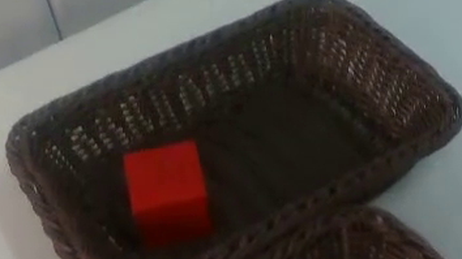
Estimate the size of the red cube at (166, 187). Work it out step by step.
Physical size ≈ 6.6 cm
Endpoints: (158, 148), (178, 242)
Size in the image = √((178 − 158)² + (242 − 148)²) = 96 px
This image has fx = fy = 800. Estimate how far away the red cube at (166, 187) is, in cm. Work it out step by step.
Distance from the camera = focal length × physical size / size in the image = 800 × 6.6 / 96 = 55.0 cm
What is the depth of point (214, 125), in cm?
63.6
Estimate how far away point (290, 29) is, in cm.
65.7
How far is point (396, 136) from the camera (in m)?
0.615
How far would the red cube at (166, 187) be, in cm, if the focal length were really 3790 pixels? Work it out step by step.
Distance from the camera = focal length × physical size / size in the image = 3790 × 6.6 / 96 = 260.6 cm
